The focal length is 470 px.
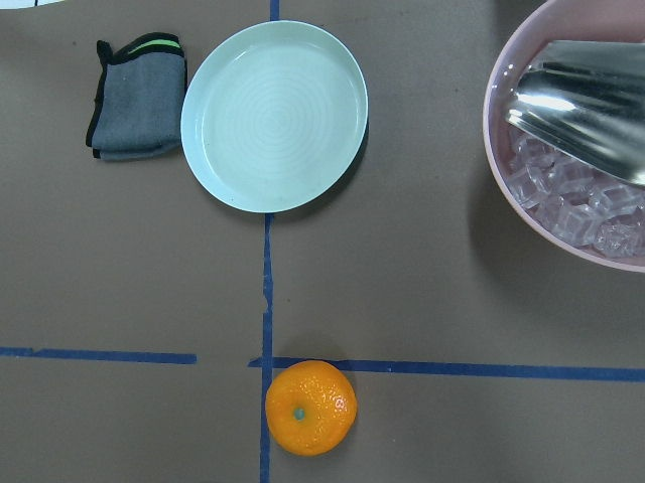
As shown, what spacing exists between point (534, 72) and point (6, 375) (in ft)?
1.962

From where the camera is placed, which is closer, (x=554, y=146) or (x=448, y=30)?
(x=554, y=146)

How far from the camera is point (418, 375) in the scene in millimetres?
403

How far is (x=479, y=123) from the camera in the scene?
1.359 ft

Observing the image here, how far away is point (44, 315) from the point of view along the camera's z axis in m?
0.506

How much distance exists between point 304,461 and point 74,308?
29.1cm

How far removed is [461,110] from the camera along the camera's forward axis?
0.420 m

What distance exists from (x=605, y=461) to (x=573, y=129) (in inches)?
10.10

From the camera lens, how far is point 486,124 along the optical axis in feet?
1.039

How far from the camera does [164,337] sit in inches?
18.40

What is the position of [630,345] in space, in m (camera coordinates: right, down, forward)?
(0.241, 0.083, 0.365)

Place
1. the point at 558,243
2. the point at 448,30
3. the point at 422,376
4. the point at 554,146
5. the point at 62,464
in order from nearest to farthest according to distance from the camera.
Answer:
1. the point at 558,243
2. the point at 554,146
3. the point at 422,376
4. the point at 448,30
5. the point at 62,464

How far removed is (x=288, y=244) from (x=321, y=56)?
185 mm

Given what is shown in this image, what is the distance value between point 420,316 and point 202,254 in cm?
22.2

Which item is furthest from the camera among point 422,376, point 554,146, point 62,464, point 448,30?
point 62,464

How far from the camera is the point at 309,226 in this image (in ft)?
1.452

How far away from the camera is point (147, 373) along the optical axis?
0.468 metres

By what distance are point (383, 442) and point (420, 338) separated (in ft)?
0.313

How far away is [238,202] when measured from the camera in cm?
44.9

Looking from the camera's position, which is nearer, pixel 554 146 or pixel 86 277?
pixel 554 146

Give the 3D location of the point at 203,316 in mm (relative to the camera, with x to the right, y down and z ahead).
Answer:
(-119, 76, 460)

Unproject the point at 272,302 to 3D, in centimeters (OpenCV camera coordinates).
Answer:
(-4.9, 6.0, 44.3)

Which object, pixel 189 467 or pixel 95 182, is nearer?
pixel 189 467
